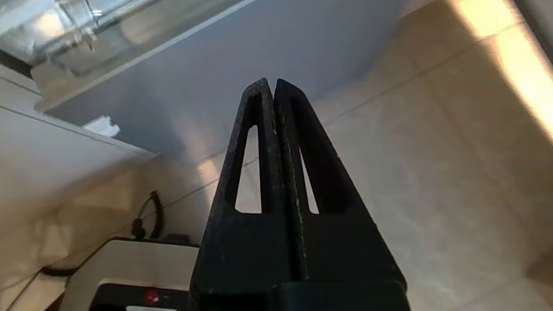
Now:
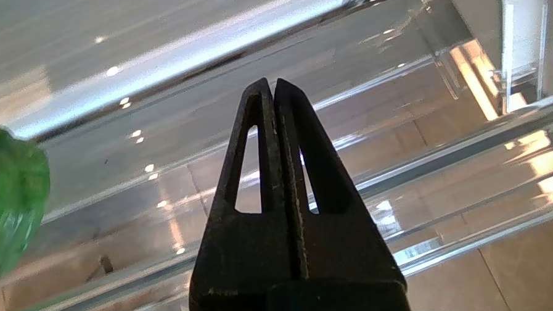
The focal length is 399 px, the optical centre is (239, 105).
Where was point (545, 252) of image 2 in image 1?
[538, 156]
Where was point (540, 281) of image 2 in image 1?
[536, 180]
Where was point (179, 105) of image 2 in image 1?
out of view
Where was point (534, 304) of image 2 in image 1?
[534, 199]
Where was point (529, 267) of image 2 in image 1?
[526, 169]
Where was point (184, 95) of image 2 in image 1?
out of view
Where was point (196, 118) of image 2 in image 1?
out of view
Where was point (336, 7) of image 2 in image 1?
out of view
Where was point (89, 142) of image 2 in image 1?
out of view
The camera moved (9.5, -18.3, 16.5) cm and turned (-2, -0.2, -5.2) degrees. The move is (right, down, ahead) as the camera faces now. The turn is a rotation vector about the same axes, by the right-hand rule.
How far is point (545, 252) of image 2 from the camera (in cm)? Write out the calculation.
Match in image 1: (538, 156)
Lens distortion: small
Without the rotation = (538, 156) rotated by (2, 0.2, 5.2) degrees = (533, 169)
Shift in y = 169 - 252 = -83 px
Pixels from centre = 169 - 105 = 64 px
Depth = (focal length * move down - pixels from centre * move ahead) / shift = (399 * (-18.3) - 64 * 16.5) / (-83) = (-7301.7 - 1056) / (-83) = -8357.7 / (-83) = 100.7 cm
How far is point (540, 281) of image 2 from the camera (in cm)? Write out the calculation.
Match in image 1: (536, 180)
Lens distortion: small
Without the rotation = (536, 180) rotated by (2, 0.2, 5.2) degrees = (529, 192)
Shift in y = 192 - 281 = -89 px
Pixels from centre = 192 - 105 = 87 px
Depth = (focal length * move down - pixels from centre * move ahead) / shift = (399 * (-18.3) - 87 * 16.5) / (-89) = (-7301.7 - 1435.5) / (-89) = -8737.2 / (-89) = 98.2 cm
